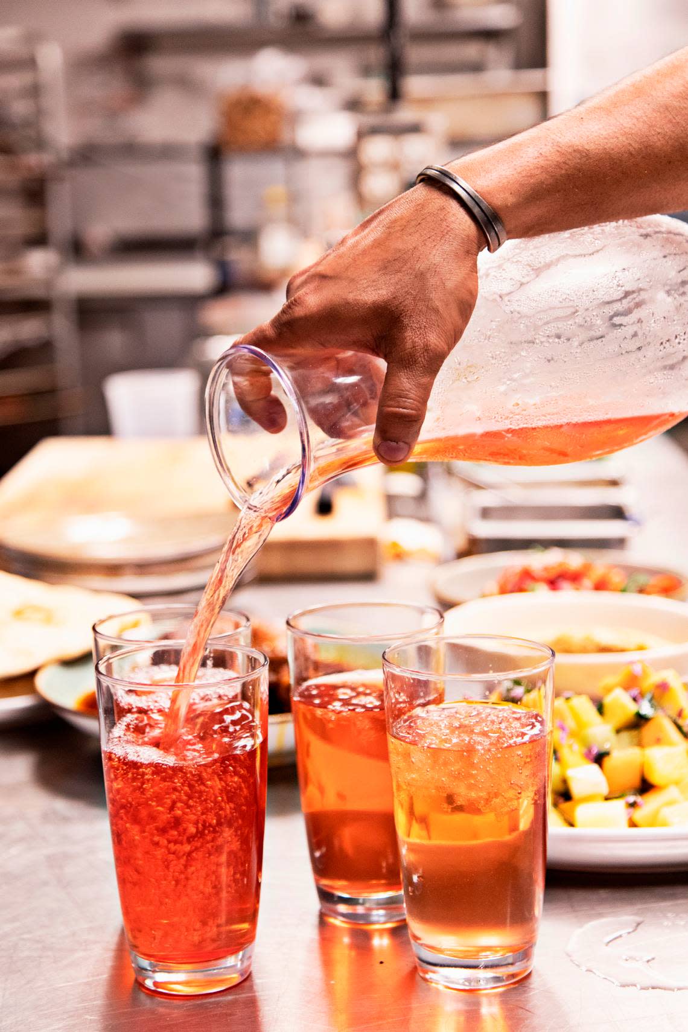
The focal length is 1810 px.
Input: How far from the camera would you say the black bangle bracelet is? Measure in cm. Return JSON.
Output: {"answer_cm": 79.4}
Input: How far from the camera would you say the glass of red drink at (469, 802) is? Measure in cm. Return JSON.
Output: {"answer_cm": 79.2}
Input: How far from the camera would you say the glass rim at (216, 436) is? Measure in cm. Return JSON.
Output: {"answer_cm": 87.0}
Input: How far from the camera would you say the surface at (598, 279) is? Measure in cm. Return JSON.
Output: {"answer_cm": 90.0}
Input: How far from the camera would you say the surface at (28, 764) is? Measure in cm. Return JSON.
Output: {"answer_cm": 110.1}
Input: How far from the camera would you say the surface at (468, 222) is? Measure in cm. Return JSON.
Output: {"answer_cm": 79.4}
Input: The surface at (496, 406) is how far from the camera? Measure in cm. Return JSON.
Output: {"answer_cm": 88.7}
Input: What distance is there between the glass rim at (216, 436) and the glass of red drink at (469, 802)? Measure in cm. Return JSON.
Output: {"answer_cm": 21.6}
